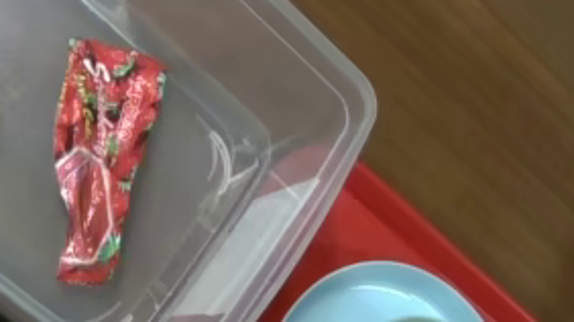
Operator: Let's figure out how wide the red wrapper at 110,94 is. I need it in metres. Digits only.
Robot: 0.043
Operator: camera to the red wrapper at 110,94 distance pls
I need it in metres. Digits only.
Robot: 0.361
